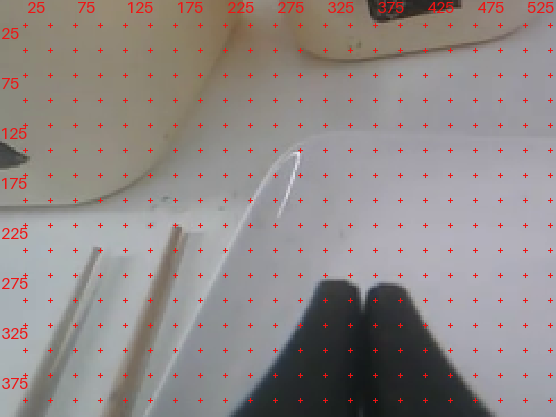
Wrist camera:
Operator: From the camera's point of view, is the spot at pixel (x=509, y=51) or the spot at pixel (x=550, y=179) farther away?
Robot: spot at pixel (x=509, y=51)
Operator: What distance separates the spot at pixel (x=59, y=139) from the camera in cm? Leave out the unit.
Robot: 39.6
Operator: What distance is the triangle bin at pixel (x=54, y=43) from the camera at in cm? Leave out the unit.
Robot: 36.2
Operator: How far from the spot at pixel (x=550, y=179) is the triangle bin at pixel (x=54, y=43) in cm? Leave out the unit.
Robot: 22.8
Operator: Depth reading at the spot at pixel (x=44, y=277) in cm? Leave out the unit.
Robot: 39.7
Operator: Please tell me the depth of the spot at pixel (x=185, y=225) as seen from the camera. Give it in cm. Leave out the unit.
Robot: 39.7
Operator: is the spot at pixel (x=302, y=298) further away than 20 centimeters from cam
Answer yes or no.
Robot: yes
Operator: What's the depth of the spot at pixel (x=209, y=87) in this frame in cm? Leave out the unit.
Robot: 49.0
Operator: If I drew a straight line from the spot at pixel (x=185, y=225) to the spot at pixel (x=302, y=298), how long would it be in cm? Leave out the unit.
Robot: 8.4
